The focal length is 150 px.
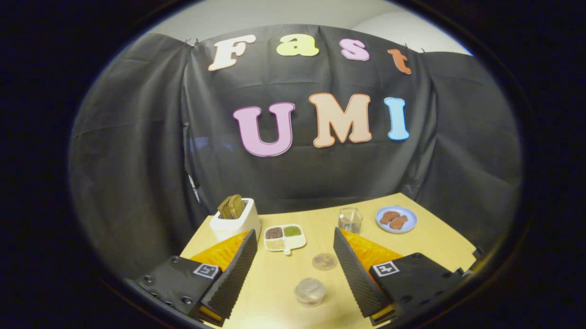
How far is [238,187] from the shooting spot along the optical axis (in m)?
0.800

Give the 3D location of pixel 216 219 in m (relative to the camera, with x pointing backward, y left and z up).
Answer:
(-0.433, 0.252, -0.200)

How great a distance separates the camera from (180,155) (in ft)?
2.337

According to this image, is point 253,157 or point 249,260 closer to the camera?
point 249,260

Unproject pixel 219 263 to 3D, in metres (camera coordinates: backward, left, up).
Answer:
(-0.074, 0.050, -0.074)

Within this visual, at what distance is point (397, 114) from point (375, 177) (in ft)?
1.561

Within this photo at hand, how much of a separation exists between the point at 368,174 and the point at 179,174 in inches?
42.47

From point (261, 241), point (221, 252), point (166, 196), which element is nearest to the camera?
point (221, 252)

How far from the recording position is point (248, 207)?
1.640 ft

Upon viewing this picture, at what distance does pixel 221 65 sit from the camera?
2.048 ft

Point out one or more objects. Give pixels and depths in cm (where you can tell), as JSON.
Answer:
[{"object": "clear glass cup", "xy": [350, 219]}, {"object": "white toaster", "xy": [236, 229], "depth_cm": 39.0}, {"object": "round translucent coaster", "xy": [324, 261], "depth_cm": 38.8}, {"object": "wooden table", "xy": [432, 251]}, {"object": "small clear bottle", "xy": [310, 292]}, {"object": "blue plate", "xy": [396, 219], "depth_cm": 49.8}]

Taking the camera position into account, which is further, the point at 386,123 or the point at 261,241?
the point at 386,123

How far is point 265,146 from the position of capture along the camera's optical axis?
0.753m

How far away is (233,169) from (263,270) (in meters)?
0.579

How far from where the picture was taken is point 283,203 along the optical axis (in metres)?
0.837

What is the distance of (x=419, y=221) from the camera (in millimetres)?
458

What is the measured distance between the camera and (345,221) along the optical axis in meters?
0.498

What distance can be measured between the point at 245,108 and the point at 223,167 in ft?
1.208
